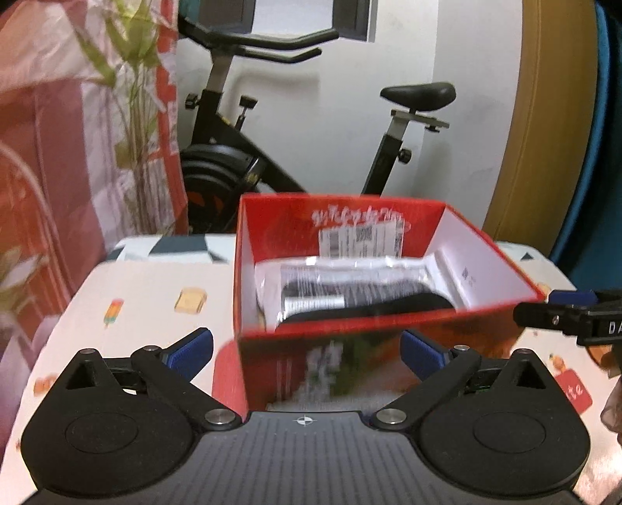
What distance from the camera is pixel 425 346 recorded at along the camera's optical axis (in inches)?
4.24

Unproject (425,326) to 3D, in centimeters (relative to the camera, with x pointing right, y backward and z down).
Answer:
(8.8, -19.6, 4.8)

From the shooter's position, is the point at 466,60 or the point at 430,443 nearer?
the point at 430,443

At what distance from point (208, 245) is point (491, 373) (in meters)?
0.480

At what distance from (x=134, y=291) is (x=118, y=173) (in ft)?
0.797

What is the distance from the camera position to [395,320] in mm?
191

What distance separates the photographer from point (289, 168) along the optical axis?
1137 millimetres

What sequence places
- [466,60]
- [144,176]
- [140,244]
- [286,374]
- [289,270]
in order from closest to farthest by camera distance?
[286,374] → [289,270] → [140,244] → [144,176] → [466,60]

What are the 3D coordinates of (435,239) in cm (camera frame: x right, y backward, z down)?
(20.3, -42.2, -3.2)

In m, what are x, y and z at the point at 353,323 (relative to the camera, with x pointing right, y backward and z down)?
(0.032, -0.187, 0.042)

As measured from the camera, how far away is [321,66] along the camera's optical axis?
0.924 meters

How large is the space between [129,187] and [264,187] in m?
0.500

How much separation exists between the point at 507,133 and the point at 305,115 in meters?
0.731

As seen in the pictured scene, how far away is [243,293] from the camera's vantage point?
0.229 meters

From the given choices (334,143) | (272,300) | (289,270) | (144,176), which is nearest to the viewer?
(272,300)

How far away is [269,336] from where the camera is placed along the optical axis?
0.176 m

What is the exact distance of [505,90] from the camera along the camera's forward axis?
544 mm

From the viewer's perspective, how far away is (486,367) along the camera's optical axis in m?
0.079

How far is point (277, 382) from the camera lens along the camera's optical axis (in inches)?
8.17

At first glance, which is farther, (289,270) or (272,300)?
(289,270)

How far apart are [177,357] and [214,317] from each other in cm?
26.2

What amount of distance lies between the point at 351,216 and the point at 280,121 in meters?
0.820

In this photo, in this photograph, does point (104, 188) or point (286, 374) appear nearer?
point (286, 374)
